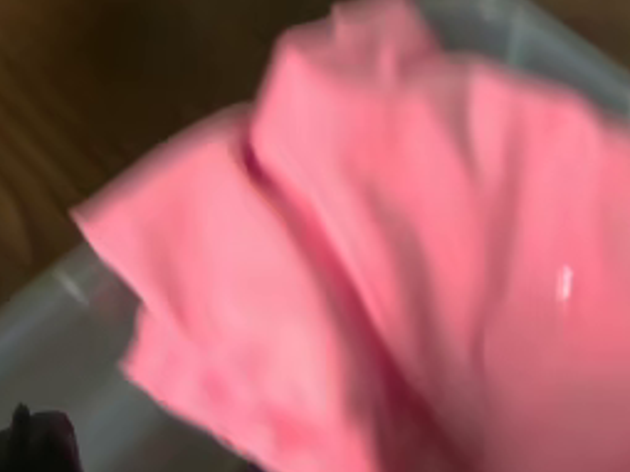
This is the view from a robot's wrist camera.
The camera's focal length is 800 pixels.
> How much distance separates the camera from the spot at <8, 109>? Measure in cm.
39.4 centimeters
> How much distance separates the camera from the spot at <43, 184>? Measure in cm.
37.5 centimeters
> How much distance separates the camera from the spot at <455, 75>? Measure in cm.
21.0 centimeters
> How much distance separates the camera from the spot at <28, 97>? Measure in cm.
39.7 centimeters
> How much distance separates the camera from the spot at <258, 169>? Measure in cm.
20.2 centimeters
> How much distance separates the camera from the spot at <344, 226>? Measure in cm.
19.3 centimeters
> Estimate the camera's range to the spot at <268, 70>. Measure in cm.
39.3 centimeters
